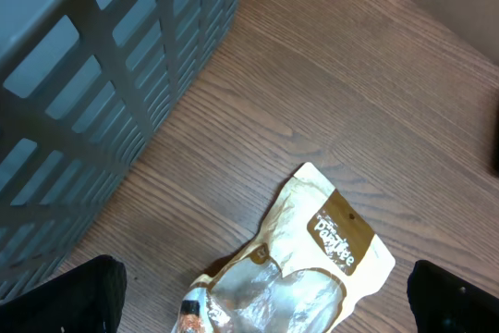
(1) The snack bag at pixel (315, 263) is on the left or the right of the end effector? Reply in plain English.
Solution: Relative to my fingers, the snack bag at pixel (315, 263) is on my right.
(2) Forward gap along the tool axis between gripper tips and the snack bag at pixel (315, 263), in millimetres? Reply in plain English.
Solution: Looking down the gripper's axis, the fingertips are behind the snack bag at pixel (315, 263) by 152 mm.
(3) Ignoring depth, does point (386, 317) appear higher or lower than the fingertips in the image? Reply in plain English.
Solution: Point (386, 317) is lower in the image.
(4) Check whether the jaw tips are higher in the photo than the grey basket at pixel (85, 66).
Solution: No.
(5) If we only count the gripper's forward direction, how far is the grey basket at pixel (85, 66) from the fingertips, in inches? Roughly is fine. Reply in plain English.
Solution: The remaining forward travel before the fingers are even with the grey basket at pixel (85, 66) is 2 in.
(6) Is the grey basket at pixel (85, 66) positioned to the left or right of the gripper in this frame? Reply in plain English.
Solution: To bring the tool in line with the grey basket at pixel (85, 66), nudge it left.
